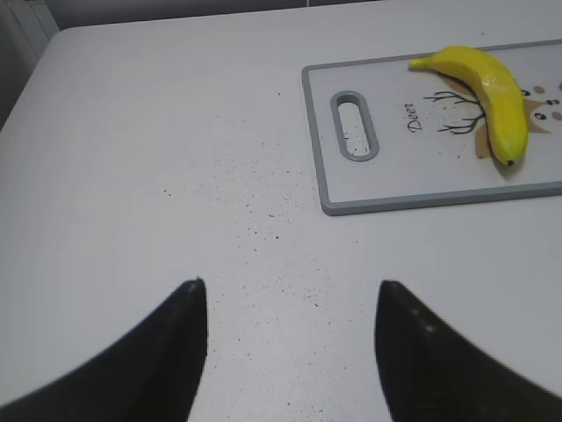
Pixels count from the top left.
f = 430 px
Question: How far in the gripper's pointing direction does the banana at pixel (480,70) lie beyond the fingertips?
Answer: Around 381 mm

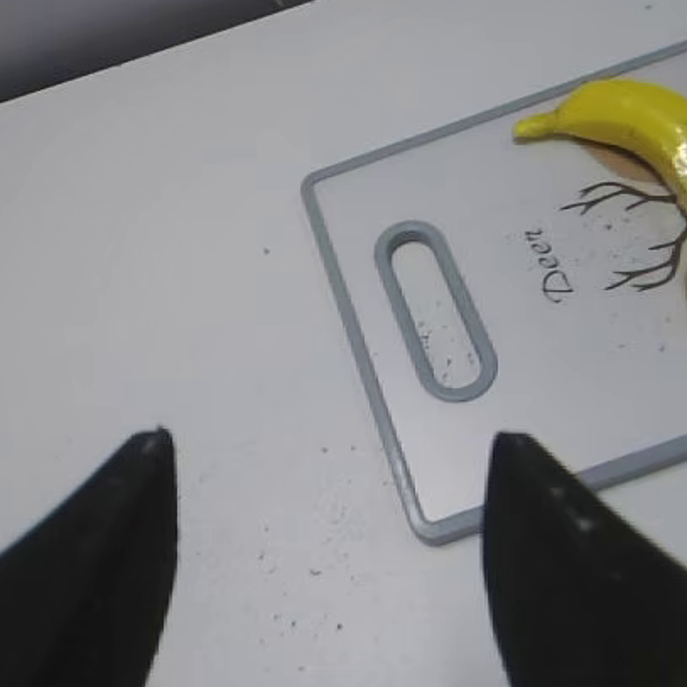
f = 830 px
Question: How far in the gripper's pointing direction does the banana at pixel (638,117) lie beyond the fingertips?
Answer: Around 341 mm

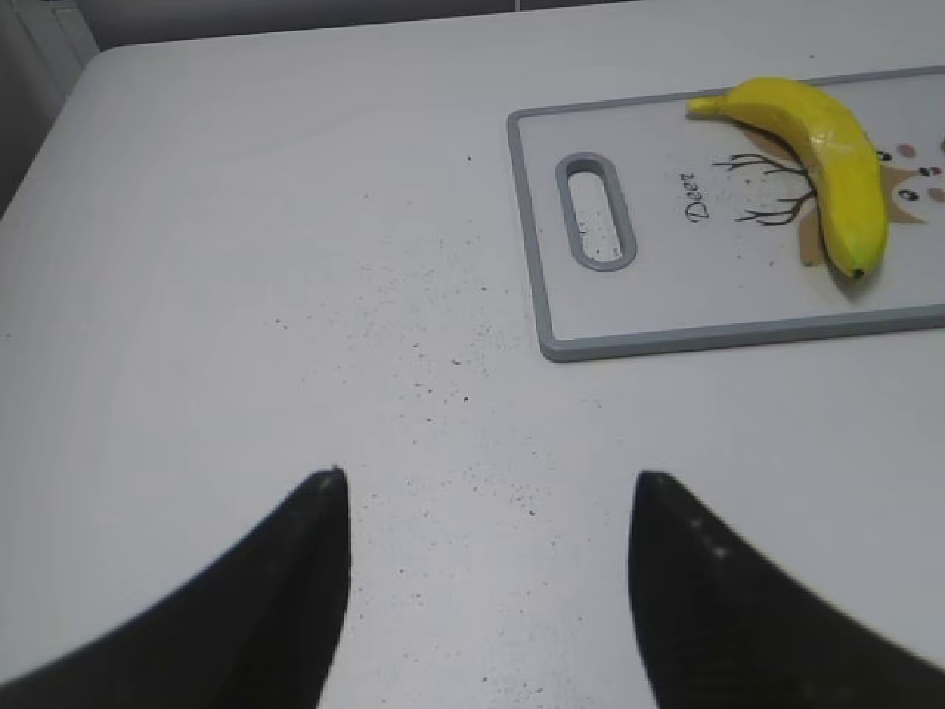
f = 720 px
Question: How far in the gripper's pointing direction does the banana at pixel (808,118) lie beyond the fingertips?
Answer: Around 381 mm

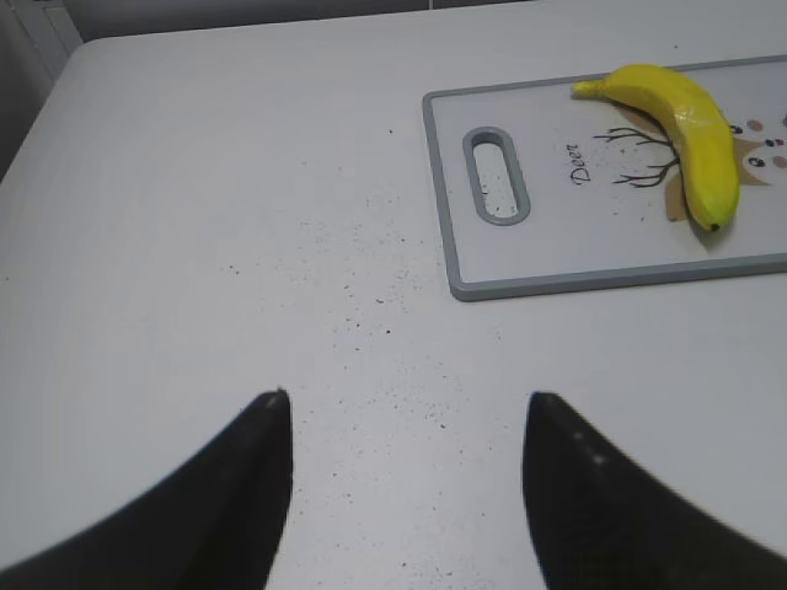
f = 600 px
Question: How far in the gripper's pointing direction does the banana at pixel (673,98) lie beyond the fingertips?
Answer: Around 381 mm

